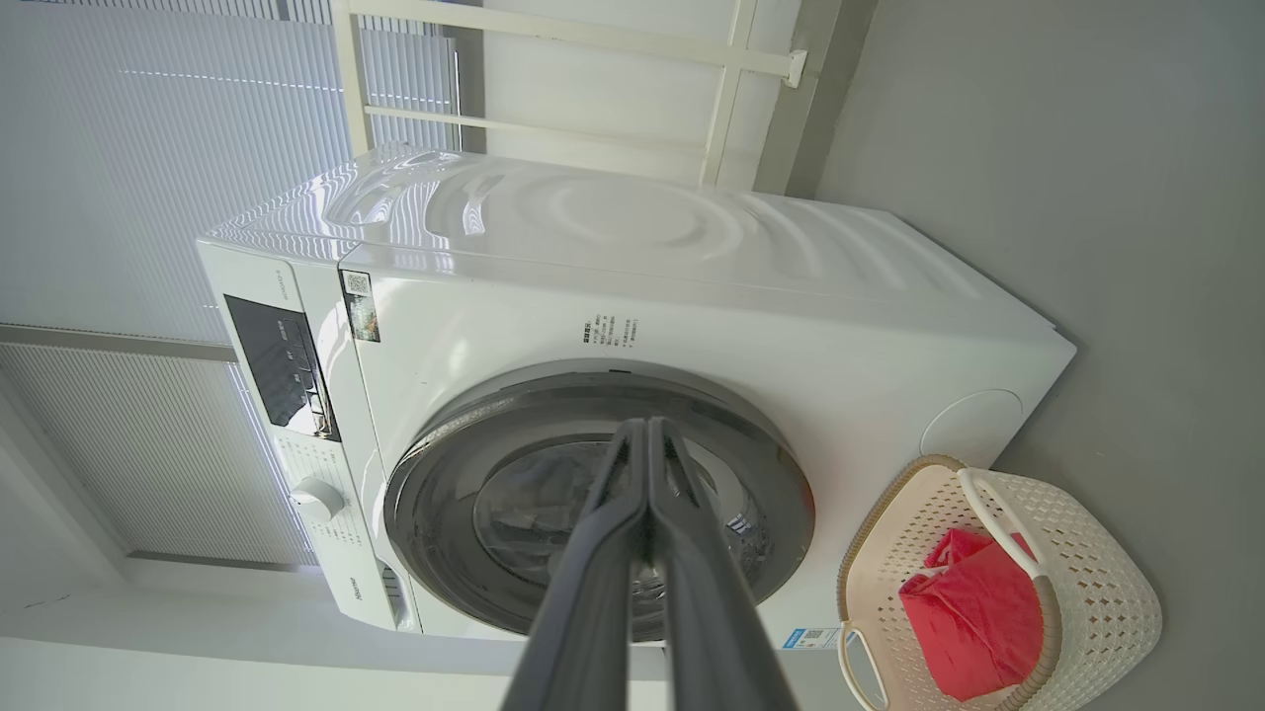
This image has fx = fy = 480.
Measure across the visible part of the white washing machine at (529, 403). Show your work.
True size ≈ 75.6 cm
Edge pixels: (248, 370), (994, 458)
Size in pixels = √((994 − 248)² + (458 − 370)²) = 751 px
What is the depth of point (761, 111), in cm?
118.2
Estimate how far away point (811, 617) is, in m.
0.64
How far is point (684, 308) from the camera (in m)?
0.43
